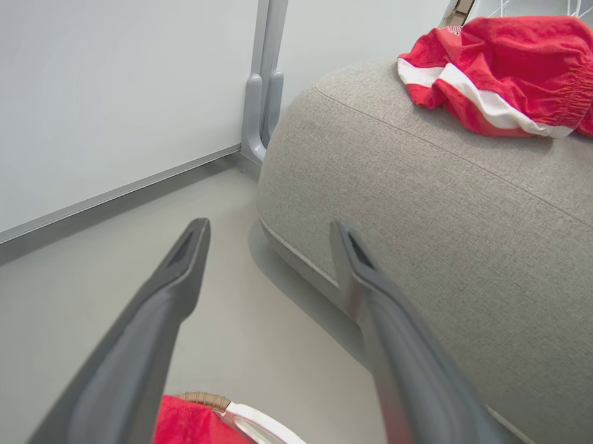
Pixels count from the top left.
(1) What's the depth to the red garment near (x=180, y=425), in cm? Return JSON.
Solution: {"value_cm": 22.8}
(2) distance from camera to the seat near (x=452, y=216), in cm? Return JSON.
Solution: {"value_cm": 29.3}
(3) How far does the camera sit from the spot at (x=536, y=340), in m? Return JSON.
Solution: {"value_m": 0.283}
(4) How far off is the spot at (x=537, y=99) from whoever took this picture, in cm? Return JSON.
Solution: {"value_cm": 27.3}
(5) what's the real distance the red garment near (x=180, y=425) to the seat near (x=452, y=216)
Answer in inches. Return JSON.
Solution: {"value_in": 11.5}
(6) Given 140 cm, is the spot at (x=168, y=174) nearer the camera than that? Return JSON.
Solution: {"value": true}
